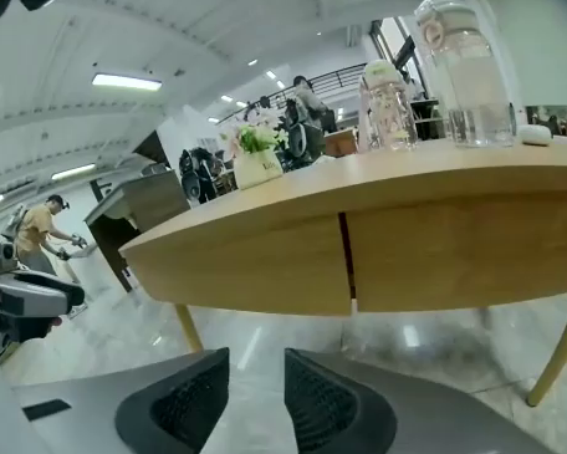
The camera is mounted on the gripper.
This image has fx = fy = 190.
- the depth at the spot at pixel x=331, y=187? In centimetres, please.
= 12.1
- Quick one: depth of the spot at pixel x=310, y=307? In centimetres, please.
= 18.1
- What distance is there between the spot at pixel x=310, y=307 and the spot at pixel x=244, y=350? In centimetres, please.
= 46.9
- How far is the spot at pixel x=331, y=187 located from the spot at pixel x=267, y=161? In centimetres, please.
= 37.5
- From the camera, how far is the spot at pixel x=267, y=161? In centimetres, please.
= 46.3
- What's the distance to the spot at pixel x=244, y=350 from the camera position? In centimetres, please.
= 50.4
